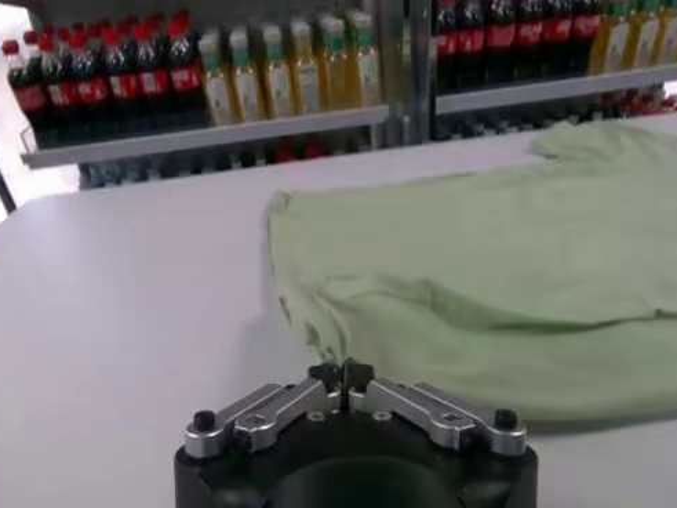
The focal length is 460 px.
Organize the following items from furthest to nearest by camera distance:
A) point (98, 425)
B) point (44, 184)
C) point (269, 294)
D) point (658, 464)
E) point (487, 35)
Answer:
point (44, 184) → point (487, 35) → point (269, 294) → point (98, 425) → point (658, 464)

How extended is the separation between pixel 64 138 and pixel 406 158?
0.884 meters

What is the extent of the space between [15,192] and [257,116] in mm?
1195

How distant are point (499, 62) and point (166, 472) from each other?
3.852 feet

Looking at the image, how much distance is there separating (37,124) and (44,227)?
2.278ft

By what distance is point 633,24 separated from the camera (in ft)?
3.724

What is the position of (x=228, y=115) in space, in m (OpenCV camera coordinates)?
(-0.265, -0.331, 1.078)

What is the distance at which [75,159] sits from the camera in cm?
105.7

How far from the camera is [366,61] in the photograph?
3.519 feet

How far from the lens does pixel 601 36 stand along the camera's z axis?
3.763ft

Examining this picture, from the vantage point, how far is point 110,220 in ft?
1.671

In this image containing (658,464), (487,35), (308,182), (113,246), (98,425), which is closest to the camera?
(658,464)

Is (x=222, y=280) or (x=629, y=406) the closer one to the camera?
(x=629, y=406)

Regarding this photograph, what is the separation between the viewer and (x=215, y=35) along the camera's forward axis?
1.046 meters

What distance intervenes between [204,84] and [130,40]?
186mm

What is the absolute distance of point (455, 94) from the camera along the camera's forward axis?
112.4 centimetres

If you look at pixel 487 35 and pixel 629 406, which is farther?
pixel 487 35

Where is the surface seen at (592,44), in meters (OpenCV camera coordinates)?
(0.623, -0.514, 1.159)

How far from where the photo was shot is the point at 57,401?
285 millimetres

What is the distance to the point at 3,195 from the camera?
38.89 inches

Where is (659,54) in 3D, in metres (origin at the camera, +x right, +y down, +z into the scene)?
(0.797, -0.495, 1.180)

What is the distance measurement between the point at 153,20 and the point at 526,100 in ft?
3.105
